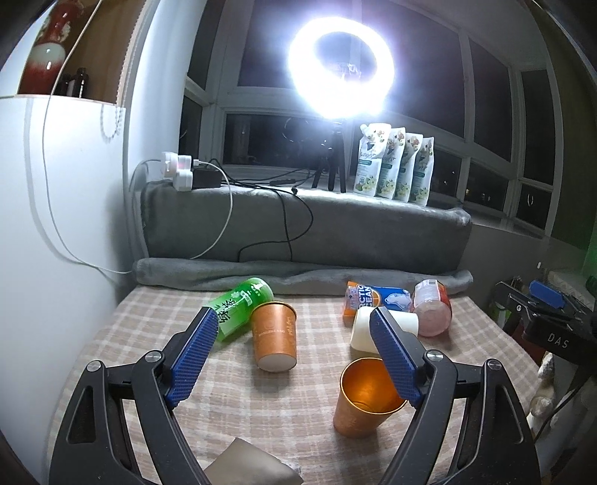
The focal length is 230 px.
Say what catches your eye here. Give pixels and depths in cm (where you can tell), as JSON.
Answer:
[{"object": "orange cup", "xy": [275, 341], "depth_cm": 27.4}, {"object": "checked cloth", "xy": [149, 336], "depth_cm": 29.8}, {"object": "copper cup", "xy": [363, 397], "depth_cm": 22.8}, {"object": "white cup", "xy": [363, 330]}, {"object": "green can", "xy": [238, 311], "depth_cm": 33.0}]

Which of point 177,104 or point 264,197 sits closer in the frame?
point 264,197

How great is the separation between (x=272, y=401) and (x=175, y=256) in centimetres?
38.0

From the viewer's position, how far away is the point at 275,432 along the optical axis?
19.6 centimetres

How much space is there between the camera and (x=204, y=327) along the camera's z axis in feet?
0.315

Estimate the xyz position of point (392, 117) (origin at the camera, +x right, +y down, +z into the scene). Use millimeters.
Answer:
(557, -743, 1069)

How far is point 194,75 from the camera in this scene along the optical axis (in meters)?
0.745

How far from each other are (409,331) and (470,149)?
156.8 centimetres

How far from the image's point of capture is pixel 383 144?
0.569 metres

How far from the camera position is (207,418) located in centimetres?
19.8

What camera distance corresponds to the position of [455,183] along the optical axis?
1.253 meters

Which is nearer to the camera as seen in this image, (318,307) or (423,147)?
(318,307)

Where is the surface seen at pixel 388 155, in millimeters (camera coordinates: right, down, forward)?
(288, -284, 616)

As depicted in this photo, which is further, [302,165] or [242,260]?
[302,165]

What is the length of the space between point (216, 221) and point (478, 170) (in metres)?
1.744

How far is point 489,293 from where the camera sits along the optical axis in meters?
0.604

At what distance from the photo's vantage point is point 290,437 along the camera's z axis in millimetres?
191

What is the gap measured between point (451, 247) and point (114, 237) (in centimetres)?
83.1
